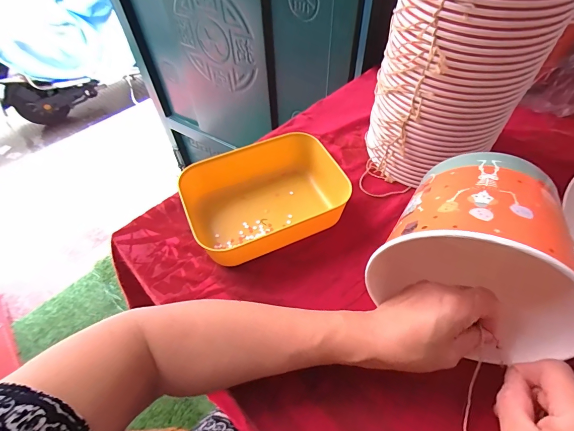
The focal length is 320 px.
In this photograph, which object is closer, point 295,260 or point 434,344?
point 434,344

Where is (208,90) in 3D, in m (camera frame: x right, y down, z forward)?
(-0.252, -0.402, 1.038)

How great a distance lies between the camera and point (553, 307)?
28.2 centimetres

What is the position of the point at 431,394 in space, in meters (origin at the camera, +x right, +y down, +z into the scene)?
(0.132, 0.164, 0.295)

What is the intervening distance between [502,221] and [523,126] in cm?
39.0

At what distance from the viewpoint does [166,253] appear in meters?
0.403

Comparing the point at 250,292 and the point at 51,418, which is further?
the point at 250,292

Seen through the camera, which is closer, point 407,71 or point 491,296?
point 491,296

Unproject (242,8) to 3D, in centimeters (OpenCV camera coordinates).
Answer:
(-9.4, -43.9, 68.3)

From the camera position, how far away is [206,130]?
1125 millimetres

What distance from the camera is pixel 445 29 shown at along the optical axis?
300 millimetres

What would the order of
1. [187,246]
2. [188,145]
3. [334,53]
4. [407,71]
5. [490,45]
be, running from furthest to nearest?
[188,145], [334,53], [187,246], [407,71], [490,45]

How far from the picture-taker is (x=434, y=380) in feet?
0.979

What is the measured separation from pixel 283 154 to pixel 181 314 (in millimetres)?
255

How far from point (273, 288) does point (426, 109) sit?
0.265m

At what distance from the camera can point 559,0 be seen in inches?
11.09

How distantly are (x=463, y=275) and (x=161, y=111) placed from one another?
113.8 centimetres

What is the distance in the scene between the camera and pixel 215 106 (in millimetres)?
1085

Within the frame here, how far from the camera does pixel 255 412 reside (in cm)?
29.5

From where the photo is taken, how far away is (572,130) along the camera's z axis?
509 millimetres

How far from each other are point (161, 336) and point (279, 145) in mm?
279

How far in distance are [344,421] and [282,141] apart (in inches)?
13.03

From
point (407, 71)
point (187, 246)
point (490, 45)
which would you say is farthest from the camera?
point (187, 246)
